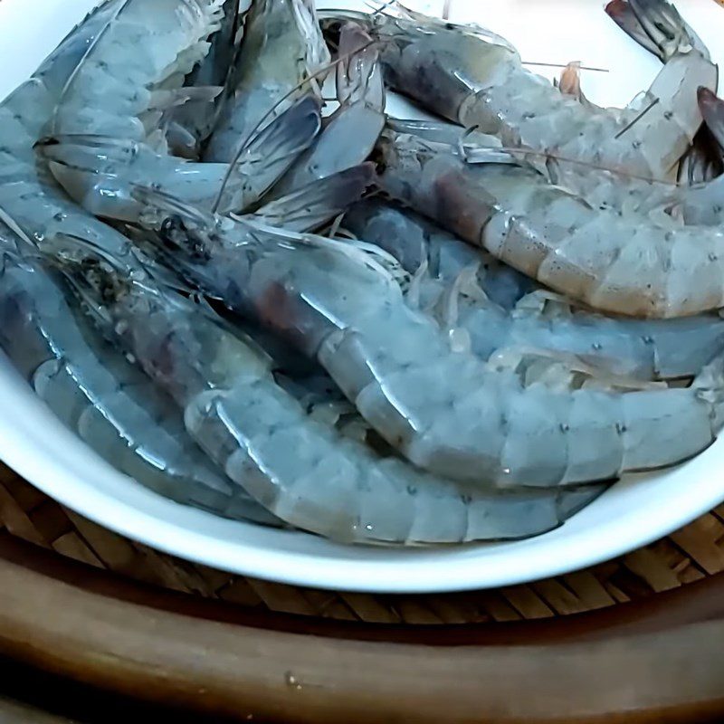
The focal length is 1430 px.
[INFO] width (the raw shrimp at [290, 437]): 2.1 cm
